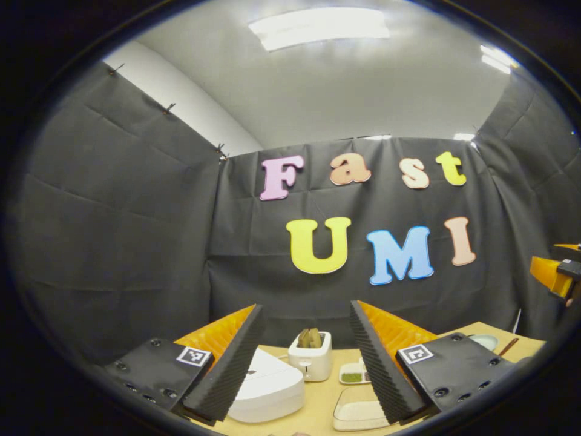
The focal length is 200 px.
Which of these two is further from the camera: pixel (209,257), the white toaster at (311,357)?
pixel (209,257)
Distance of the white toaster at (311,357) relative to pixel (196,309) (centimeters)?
77.0
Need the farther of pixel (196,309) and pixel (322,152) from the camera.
pixel (322,152)
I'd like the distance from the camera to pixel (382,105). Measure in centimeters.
197.6
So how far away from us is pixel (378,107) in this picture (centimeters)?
204.1
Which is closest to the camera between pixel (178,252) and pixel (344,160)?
pixel (178,252)
